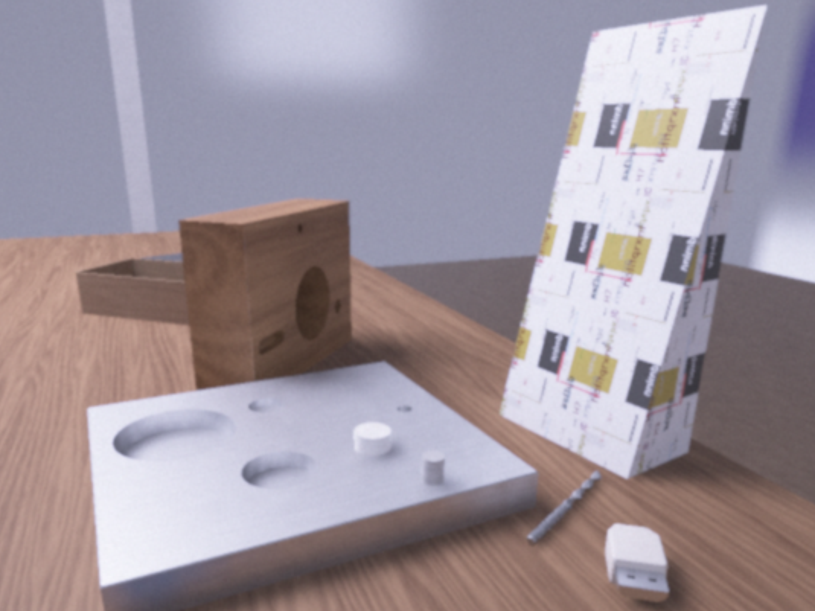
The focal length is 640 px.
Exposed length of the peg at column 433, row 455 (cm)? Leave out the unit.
1.0
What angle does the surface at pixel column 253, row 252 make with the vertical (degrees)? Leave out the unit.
0
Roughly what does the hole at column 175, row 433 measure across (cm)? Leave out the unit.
5.0
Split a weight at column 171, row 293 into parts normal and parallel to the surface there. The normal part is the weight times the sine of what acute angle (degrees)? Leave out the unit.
0
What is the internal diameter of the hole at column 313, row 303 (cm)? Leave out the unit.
4.5
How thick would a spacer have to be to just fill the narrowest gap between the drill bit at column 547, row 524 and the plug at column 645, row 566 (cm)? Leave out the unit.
1.9
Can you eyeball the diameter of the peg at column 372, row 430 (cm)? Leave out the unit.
1.4
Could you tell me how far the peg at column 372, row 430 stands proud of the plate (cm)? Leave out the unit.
0.7
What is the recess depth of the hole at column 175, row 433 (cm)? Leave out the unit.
1.0
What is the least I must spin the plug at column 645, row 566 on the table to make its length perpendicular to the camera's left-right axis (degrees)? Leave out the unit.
11
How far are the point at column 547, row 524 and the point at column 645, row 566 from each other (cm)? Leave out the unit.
3.7
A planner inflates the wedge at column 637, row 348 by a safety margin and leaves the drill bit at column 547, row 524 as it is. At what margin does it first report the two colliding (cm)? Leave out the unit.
1.0
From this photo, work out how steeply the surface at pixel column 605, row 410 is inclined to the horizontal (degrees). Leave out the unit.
77
